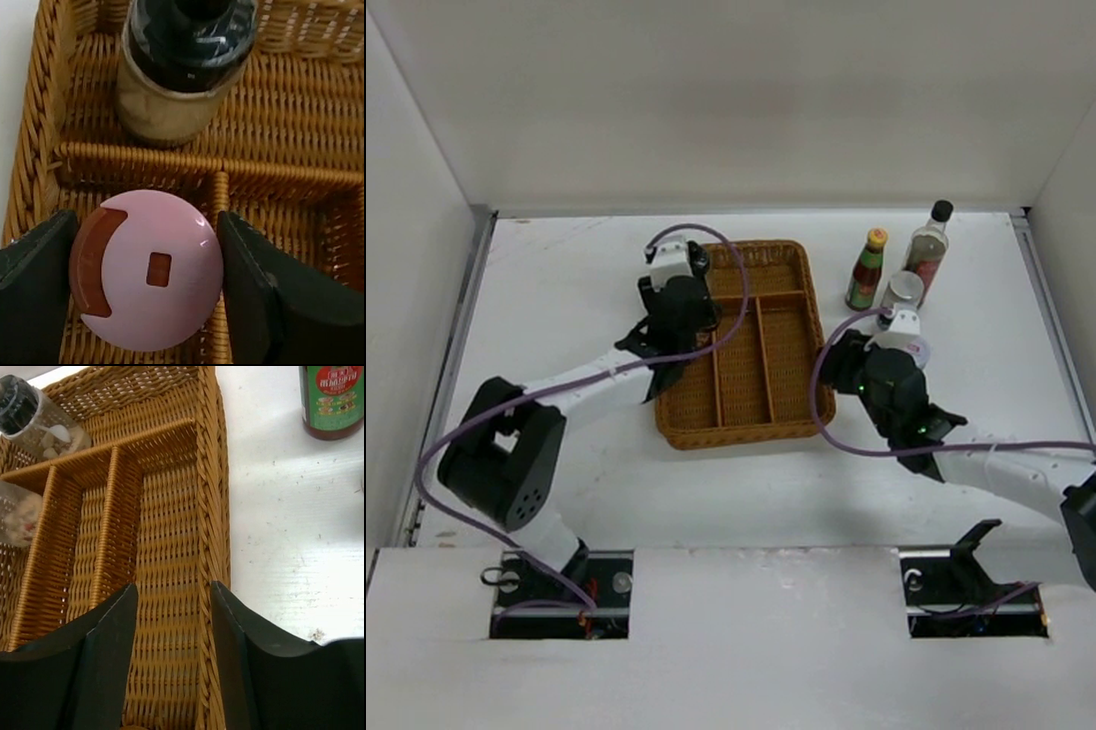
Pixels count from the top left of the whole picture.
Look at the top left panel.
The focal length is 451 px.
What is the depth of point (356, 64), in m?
0.33
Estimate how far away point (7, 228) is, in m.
0.21
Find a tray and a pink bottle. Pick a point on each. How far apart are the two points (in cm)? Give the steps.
Tray: pixel (341, 119), depth ≈ 31.9 cm
Pink bottle: pixel (146, 264), depth ≈ 12.8 cm
Gap across the image ≈ 14.7 cm
Depth gap = 31.9 − 12.8 = 19.1 cm
Distance = √(gap across the image² + depth gap²) = √(14.7² + 19.1²) = 24.1 cm
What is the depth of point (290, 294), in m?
0.08
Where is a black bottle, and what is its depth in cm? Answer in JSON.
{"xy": [180, 51], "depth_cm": 19.4}
